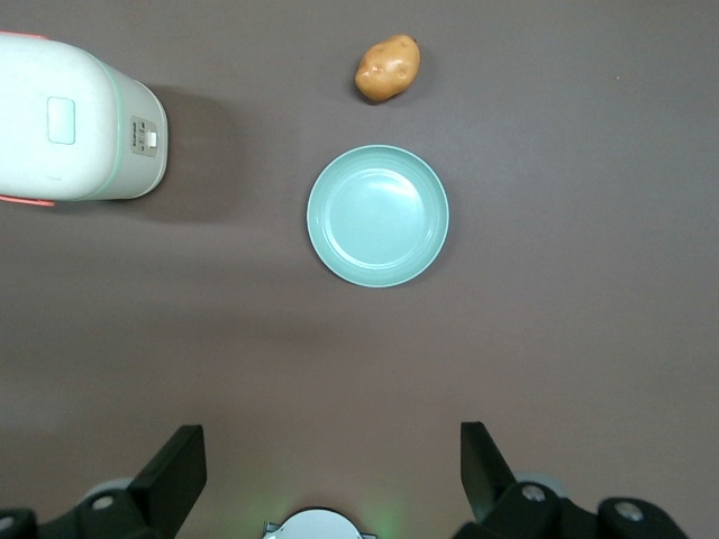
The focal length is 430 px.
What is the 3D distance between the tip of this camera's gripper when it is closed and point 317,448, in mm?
584

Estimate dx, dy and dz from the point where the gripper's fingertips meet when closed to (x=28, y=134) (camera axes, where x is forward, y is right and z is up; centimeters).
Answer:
(28.1, -33.1, 19.2)

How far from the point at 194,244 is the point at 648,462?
31.08 inches

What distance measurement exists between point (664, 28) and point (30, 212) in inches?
36.71

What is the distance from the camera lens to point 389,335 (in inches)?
25.82

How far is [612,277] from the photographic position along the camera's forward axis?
64.0cm

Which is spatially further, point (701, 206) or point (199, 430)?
point (701, 206)

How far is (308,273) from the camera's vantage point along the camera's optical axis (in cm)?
64.1

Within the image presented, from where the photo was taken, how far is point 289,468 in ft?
2.27

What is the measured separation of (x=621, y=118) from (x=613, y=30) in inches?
4.61

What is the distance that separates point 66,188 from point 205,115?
0.22 metres

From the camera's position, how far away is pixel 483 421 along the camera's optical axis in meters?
0.68

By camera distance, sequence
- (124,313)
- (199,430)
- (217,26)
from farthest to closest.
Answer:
(124,313), (217,26), (199,430)

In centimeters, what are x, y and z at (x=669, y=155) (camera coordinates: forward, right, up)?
(61.2, 43.5, 16.4)

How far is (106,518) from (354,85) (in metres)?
0.60

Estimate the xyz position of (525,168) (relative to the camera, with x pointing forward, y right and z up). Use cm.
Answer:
(61.6, 22.9, 14.5)

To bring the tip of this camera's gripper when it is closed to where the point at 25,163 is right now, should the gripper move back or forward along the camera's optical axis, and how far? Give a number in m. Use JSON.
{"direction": "forward", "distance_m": 0.286}

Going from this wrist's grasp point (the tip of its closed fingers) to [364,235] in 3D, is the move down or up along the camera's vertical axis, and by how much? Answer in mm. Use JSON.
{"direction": "up", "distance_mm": 104}

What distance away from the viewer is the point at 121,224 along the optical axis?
0.63 m

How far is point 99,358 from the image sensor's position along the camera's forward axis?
66.4 cm

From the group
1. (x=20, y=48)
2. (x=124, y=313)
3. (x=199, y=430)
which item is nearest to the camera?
(x=199, y=430)

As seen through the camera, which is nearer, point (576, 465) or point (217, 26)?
point (217, 26)

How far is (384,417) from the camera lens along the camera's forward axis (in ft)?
2.22

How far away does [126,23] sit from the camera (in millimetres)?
587

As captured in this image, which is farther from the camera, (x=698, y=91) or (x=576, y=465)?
(x=576, y=465)

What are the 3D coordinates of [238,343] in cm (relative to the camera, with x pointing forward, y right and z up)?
(65.9, -19.2, -11.1)

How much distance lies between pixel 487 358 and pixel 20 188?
629 millimetres
